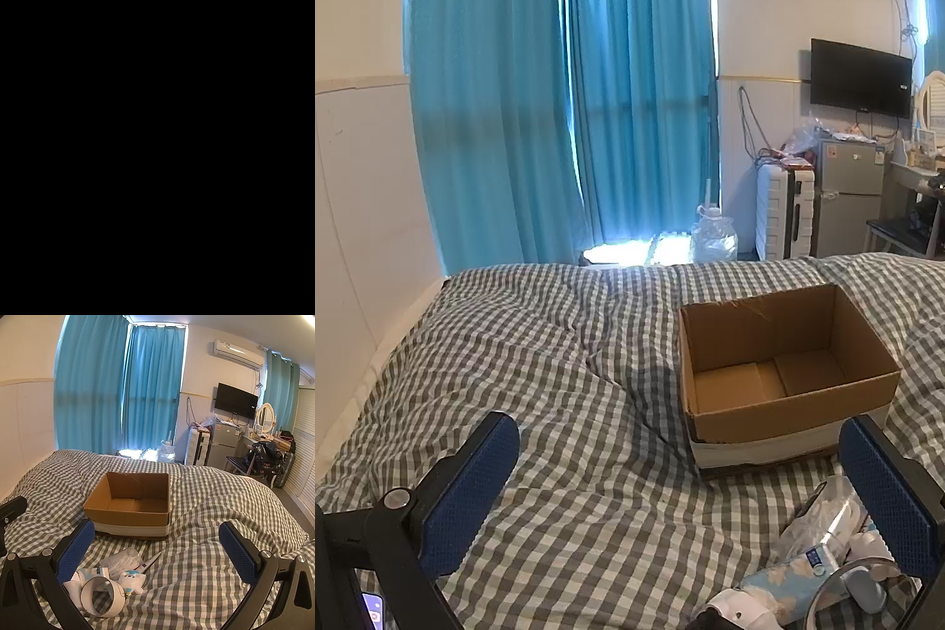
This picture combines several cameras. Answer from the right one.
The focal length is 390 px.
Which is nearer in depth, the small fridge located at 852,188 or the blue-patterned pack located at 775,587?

The blue-patterned pack, I think.

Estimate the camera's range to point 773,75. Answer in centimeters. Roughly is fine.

195 centimeters from the camera.

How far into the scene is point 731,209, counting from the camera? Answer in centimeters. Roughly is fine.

242 centimeters or so.

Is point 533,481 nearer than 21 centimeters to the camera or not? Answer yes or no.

no

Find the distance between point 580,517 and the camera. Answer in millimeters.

296 millimeters.

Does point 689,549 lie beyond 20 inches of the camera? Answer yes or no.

no

